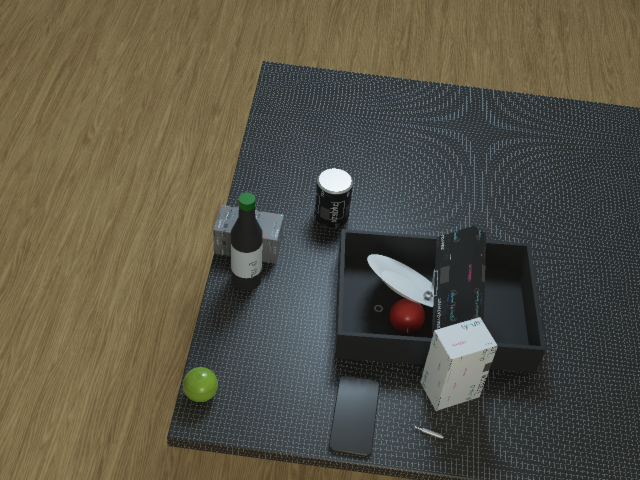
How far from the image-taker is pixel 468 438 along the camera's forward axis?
5.375ft

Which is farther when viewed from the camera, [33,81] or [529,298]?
[33,81]

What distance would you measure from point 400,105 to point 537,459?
957mm

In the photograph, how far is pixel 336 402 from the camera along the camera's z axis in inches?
65.37

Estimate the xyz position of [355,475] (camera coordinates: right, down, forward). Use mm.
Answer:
(98, 651, 2561)

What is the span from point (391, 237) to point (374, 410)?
370 millimetres

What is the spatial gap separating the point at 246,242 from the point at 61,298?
136.9cm

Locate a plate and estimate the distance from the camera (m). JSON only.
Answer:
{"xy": [402, 279], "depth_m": 1.819}

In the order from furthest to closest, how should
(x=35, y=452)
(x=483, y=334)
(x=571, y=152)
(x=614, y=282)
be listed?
(x=35, y=452) > (x=571, y=152) > (x=614, y=282) > (x=483, y=334)

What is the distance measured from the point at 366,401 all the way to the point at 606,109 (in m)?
1.063

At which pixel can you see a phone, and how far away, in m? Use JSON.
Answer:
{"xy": [354, 416], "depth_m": 1.643}

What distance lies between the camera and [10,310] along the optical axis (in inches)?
112.47

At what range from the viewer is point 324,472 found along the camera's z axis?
2.561 meters

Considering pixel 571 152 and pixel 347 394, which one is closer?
pixel 347 394

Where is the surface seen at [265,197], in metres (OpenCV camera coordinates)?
(-0.118, -0.092, 2.000)

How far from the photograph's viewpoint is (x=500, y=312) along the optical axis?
71.96 inches

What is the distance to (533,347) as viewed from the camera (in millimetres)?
1687

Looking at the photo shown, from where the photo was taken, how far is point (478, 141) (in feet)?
7.107

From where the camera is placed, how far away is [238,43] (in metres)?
3.829
